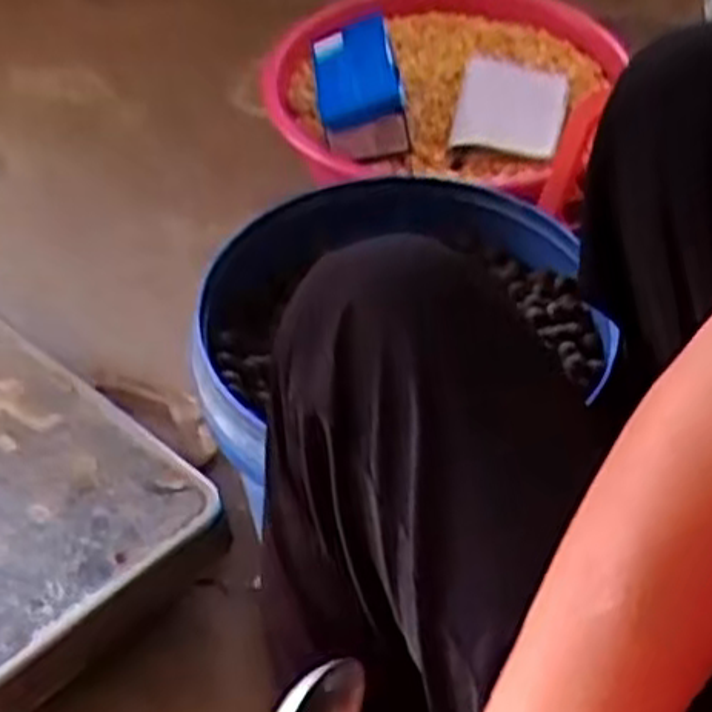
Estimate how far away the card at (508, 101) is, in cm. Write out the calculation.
Edge pixels: (457, 100), (564, 123)
Real span ≈ 11.0 cm
Apparent span = √((564 − 457)² + (123 − 100)²) = 109 px
Focal length ≈ 1050 px
Depth = focal length × real span ÷ apparent span = 1050 × 11.0 ÷ 109 = 106.0 cm
